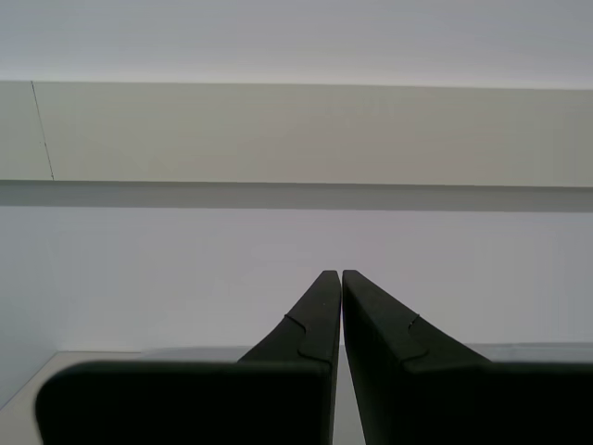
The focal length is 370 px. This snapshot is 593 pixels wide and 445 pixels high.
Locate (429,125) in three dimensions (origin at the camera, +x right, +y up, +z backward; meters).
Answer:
(0.152, 0.121, -0.438)

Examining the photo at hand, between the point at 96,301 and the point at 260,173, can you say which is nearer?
the point at 260,173

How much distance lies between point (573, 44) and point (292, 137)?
354 mm

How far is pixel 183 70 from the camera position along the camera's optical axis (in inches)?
16.97

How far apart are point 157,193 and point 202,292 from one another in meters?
0.162

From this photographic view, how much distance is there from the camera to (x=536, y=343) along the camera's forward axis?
23.47 inches

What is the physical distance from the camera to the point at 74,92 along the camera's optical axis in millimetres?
415

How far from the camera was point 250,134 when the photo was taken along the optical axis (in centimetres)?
43.7

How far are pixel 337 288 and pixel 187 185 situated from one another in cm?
44.5

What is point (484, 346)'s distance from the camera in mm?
585

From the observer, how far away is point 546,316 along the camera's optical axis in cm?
58.0

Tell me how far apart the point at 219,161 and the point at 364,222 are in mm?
217

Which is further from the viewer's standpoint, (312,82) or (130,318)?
(130,318)

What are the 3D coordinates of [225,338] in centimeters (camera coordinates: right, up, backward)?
(-12.5, -18.0, -57.8)

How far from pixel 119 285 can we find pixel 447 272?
49.4 centimetres

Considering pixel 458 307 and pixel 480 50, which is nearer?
pixel 480 50

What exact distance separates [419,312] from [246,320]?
0.271 meters

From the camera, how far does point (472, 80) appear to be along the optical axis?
44.1 cm

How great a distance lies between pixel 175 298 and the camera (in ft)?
1.816

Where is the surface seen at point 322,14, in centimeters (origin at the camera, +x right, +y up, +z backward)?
(2.2, 24.3, -41.5)

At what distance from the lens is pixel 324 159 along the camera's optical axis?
0.450 meters
